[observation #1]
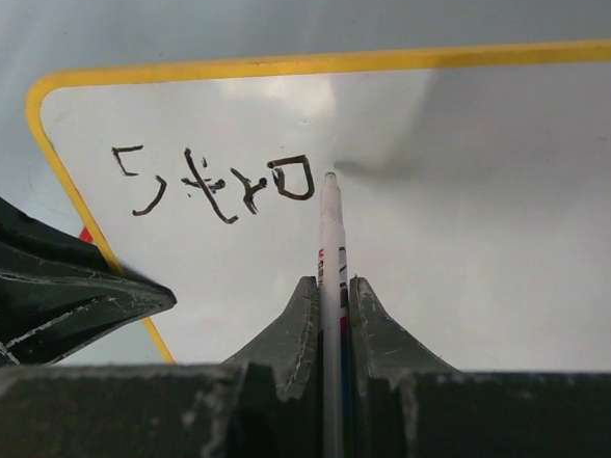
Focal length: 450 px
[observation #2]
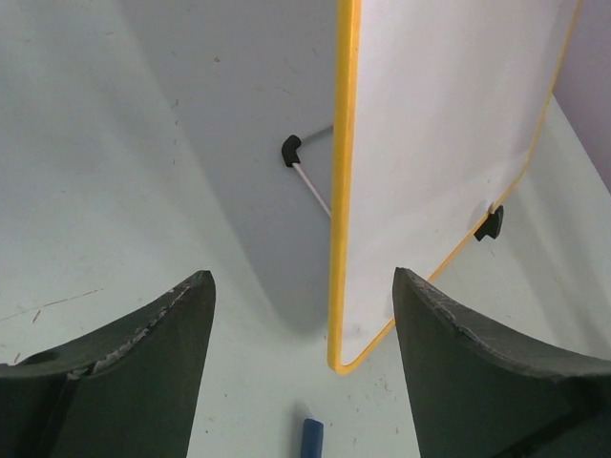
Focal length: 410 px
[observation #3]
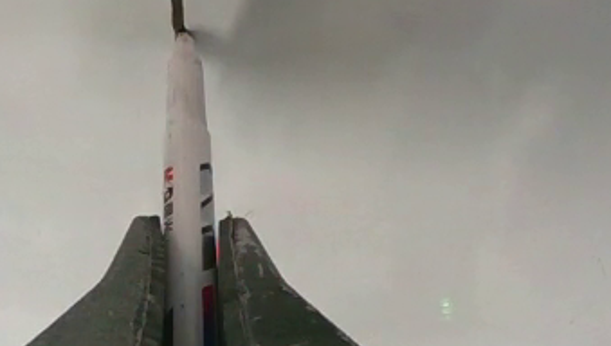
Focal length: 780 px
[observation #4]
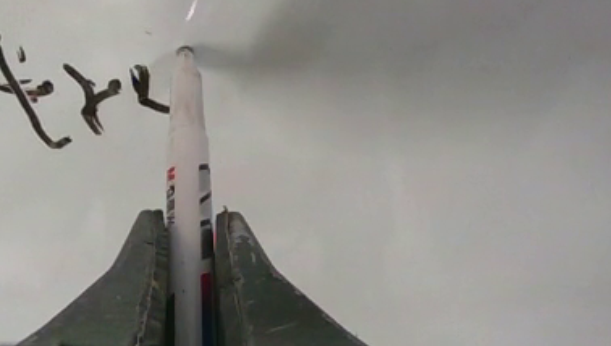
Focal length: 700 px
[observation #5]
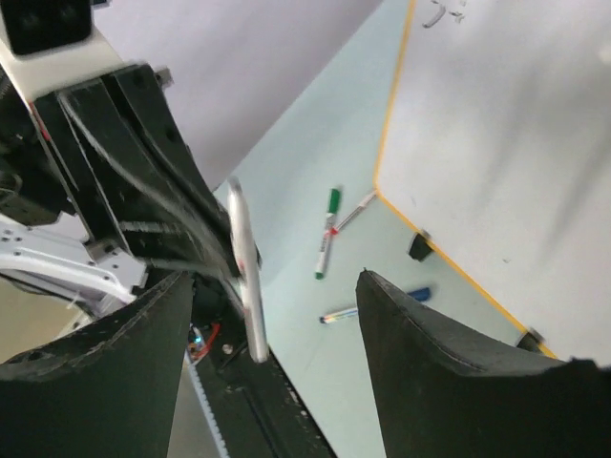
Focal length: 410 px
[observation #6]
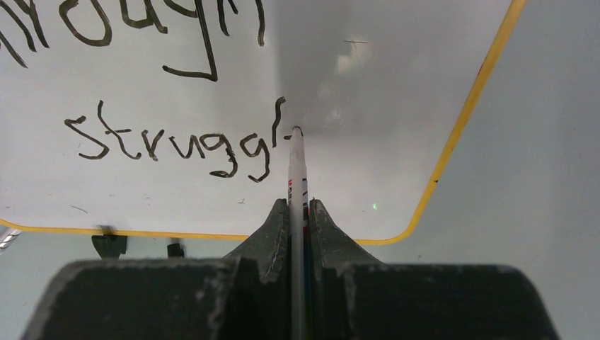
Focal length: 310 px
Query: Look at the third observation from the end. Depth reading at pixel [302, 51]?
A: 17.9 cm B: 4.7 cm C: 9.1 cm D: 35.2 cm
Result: A
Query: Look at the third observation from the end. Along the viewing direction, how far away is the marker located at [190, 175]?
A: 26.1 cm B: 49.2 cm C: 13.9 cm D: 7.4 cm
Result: C
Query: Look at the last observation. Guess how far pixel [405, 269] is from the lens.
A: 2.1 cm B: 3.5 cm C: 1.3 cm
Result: B
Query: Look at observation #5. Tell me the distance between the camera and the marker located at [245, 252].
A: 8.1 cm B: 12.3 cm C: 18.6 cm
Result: C
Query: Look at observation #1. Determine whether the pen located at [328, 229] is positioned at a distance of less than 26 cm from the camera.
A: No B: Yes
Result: B
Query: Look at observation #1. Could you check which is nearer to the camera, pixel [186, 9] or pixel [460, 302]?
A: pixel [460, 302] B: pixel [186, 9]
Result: A
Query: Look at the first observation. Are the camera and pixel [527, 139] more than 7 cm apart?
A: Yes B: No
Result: A
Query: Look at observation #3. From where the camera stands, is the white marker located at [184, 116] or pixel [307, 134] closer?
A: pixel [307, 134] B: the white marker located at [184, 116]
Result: B
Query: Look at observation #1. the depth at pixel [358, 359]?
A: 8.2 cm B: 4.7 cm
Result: A
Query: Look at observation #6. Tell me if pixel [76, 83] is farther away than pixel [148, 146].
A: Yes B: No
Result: B
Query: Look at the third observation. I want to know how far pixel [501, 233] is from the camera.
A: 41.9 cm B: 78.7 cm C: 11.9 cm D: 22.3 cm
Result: D
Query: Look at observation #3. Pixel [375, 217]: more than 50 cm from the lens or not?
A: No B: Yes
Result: A
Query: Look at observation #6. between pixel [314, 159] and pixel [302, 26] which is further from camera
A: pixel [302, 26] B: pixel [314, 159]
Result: B
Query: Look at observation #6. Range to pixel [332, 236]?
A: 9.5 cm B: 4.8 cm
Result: A
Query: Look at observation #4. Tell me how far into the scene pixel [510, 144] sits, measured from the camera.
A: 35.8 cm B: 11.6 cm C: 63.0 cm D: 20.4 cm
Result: D
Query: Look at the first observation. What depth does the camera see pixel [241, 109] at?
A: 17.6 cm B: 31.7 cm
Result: A
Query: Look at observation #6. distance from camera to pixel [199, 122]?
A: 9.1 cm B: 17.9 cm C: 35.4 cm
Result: B
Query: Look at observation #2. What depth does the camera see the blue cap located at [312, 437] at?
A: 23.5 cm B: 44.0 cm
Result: A
